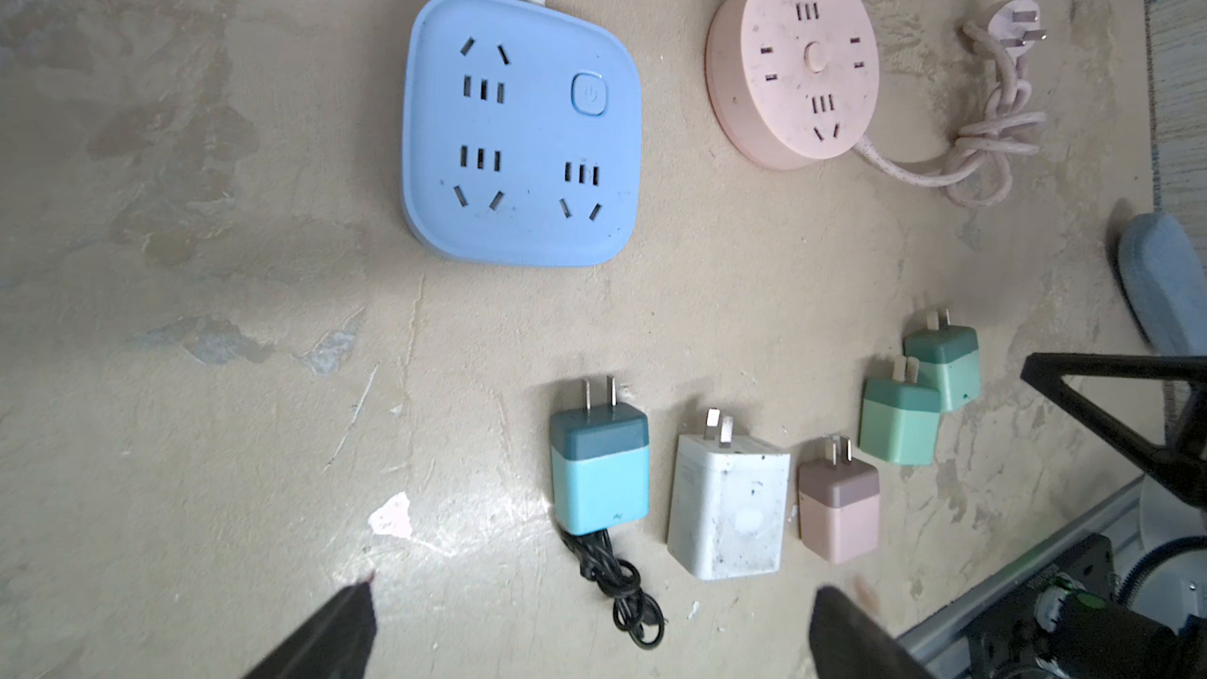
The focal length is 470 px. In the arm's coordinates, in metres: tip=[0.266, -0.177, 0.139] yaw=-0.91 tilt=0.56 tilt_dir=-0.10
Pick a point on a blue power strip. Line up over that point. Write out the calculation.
Blue power strip: pixel (521, 128)
Spot straight below the gripper: (485, 383)
Gap right in the image ≈ 0.009 m
Gap up in the image ≈ 0.097 m
Image right, in the arm's axes = (cos(yaw), sin(yaw)) = (cos(-0.91), sin(-0.91)) = (0.614, -0.790)
Image up, in the arm's axes = (-sin(yaw), cos(yaw)) = (0.790, 0.614)
Move = gap right × image right + gap up × image up = 0.009 × (0.614, -0.790) + 0.097 × (0.790, 0.614) = (0.082, 0.052) m
Goal = tip + move = (0.266, -0.177) + (0.082, 0.052) = (0.348, -0.125) m
Length of the move = √(0.082² + 0.052²) = 0.097 m
Lined up before moving (within 0.02 m)? 0.097 ≥ 0.02, so no
